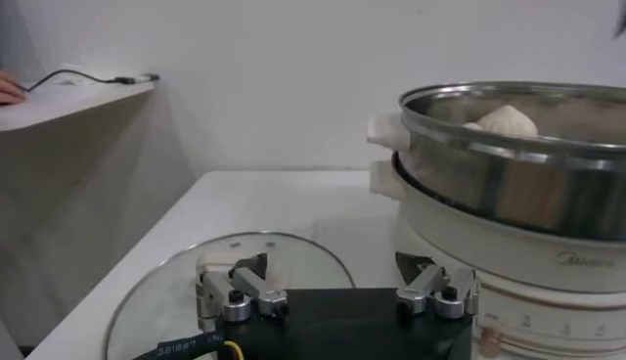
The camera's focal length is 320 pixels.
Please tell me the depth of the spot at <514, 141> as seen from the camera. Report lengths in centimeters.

23.2

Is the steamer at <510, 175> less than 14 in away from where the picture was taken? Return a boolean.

true

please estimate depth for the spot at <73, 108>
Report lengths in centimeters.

49.3

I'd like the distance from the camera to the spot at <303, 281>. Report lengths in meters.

0.415

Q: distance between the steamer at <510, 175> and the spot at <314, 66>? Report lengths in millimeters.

495

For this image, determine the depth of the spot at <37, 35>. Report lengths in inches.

26.5

